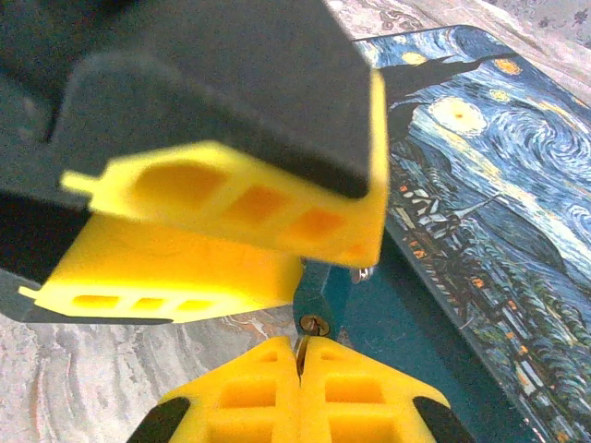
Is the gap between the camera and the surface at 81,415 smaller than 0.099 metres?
No
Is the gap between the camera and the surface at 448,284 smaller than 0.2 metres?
Yes
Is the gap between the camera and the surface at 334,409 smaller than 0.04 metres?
No
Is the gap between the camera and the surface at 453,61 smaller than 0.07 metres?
No
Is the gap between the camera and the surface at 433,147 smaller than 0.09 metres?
No
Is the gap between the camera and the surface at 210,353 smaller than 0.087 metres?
No
